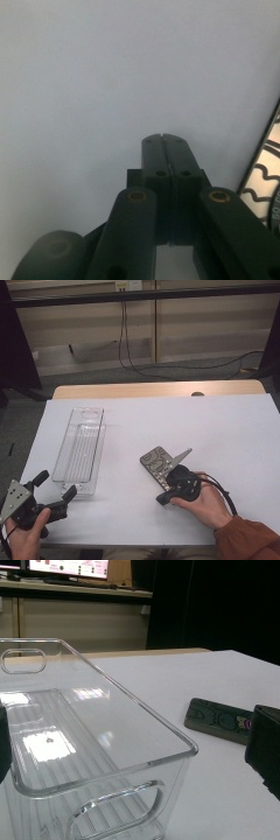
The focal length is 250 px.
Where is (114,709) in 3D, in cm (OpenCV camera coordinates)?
(-2.2, 0.9, 22.0)

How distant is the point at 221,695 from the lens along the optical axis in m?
0.436

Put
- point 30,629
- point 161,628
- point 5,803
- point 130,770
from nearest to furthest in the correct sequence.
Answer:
1. point 130,770
2. point 5,803
3. point 30,629
4. point 161,628

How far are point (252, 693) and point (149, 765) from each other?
392 millimetres

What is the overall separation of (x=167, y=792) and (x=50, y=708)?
20.3cm

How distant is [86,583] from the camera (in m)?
1.788

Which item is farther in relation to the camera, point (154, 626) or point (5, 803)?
point (154, 626)

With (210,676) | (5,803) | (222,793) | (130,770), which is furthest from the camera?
(210,676)

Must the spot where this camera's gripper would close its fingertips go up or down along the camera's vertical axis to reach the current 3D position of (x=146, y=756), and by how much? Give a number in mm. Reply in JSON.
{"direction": "down", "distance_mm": 35}

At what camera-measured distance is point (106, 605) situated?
173.1cm

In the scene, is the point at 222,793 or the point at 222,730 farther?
the point at 222,730

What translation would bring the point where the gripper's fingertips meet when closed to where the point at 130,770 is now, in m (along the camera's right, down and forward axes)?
(0.002, 0.027, 0.009)

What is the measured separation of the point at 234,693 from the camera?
457 millimetres

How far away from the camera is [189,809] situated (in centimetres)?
20.4

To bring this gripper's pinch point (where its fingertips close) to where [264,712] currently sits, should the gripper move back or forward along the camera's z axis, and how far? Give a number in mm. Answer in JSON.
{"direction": "back", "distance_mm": 24}

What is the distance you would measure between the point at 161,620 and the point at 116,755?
145.5 centimetres

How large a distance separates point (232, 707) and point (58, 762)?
25.1cm

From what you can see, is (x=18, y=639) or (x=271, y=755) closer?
(x=271, y=755)

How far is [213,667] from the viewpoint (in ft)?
1.912

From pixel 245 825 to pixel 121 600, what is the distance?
132.6 centimetres

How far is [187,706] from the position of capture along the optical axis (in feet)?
1.239

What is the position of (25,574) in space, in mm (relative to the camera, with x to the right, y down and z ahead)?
(-756, -830, 1573)

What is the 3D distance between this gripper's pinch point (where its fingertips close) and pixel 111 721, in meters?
0.118

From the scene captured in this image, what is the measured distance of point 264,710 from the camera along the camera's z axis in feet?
0.295

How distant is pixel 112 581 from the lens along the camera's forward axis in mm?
2159

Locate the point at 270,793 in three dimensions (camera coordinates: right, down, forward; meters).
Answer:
(0.112, 0.082, 0.238)

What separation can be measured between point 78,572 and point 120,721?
6.239ft
